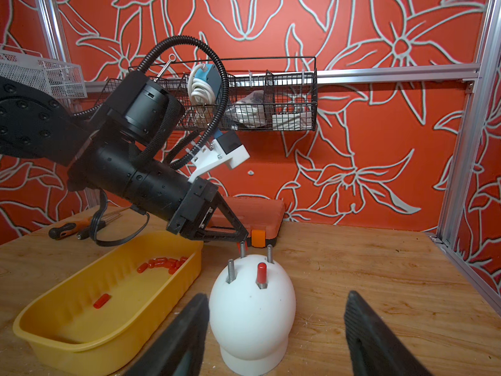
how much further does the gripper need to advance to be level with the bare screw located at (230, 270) about 0.139 metres
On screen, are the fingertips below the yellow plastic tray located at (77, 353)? no
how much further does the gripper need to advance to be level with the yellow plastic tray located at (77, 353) about 0.072 metres
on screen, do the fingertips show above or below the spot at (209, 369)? above
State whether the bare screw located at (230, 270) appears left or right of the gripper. left
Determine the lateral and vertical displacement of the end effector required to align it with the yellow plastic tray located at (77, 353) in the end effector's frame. 0.233 metres left, 0.186 metres down
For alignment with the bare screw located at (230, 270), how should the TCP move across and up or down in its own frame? 0.064 metres left, 0.134 metres down
